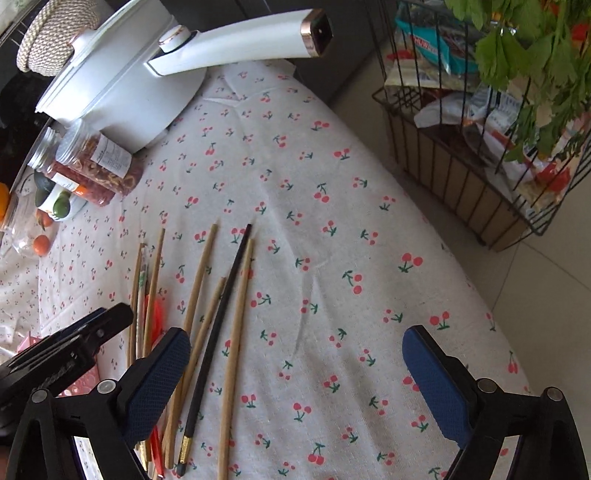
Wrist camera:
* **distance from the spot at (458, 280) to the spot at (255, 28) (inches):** 9.8
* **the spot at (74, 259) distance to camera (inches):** 13.2
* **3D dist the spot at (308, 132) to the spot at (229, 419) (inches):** 10.5
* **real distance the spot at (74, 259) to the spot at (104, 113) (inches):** 9.5
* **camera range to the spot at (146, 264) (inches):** 10.6
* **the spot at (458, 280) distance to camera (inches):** 6.5
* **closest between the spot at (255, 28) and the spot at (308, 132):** spot at (255, 28)
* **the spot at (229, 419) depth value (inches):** 7.3
